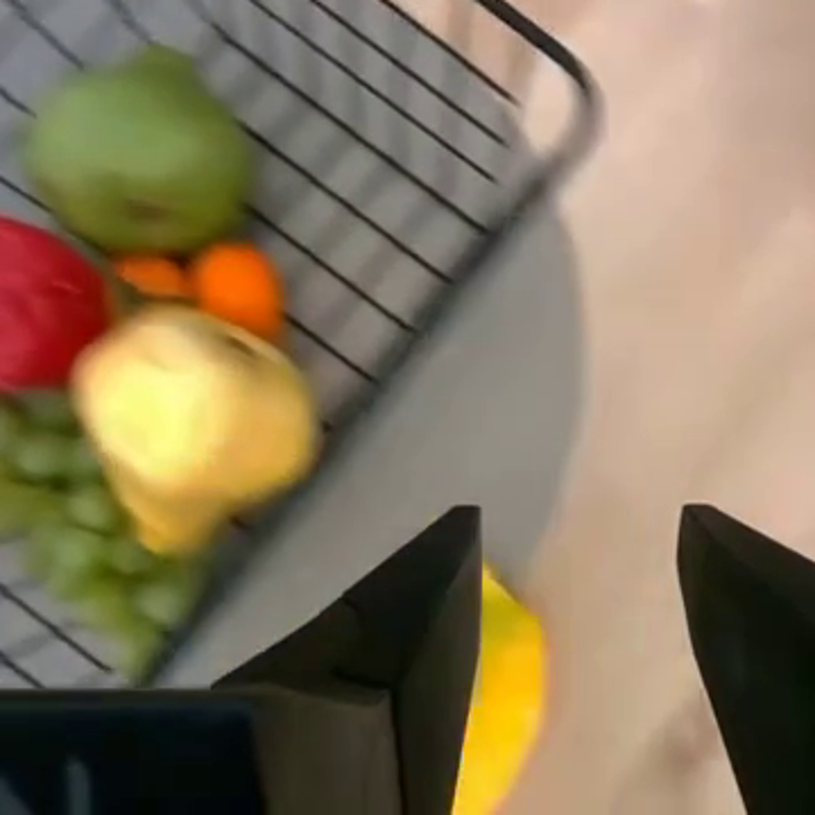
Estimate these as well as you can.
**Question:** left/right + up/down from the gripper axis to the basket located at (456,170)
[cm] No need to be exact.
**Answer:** left by 3 cm, up by 5 cm

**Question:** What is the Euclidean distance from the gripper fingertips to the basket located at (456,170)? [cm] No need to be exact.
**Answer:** 27 cm

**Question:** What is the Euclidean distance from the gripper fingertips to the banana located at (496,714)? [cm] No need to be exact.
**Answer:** 22 cm

